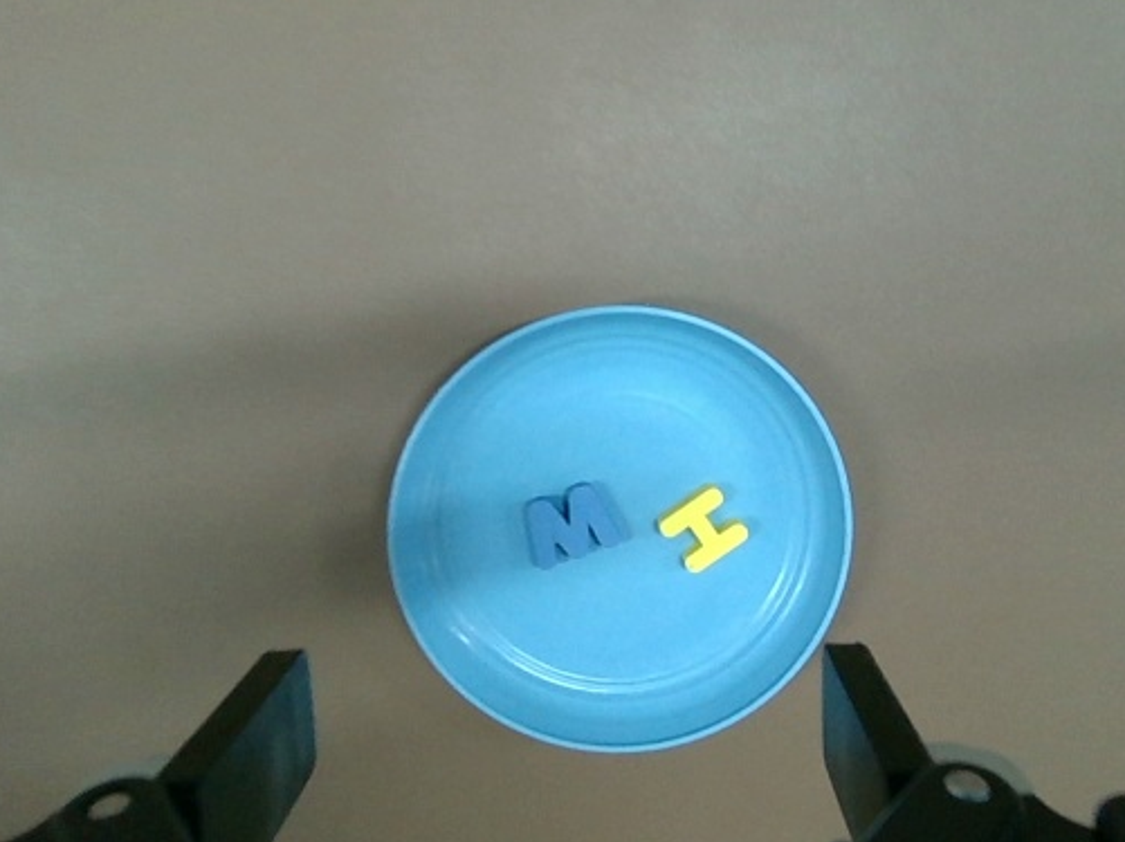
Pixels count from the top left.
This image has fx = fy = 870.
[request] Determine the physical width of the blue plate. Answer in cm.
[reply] 19.6 centimetres
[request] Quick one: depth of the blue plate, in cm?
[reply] 39.3 centimetres
